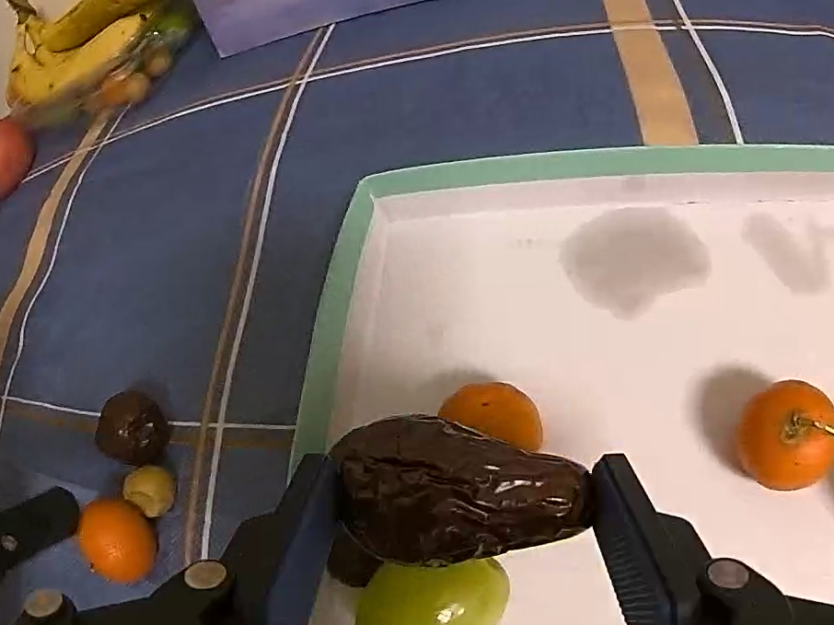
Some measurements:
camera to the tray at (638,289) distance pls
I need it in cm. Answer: 21.2
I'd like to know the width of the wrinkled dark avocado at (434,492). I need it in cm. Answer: 2.8
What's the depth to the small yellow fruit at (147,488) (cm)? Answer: 20.7
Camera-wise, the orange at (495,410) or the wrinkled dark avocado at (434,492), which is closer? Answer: wrinkled dark avocado
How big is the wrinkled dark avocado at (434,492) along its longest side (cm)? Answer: 4.9
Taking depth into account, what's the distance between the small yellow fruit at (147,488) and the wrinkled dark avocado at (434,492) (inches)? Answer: 6.6
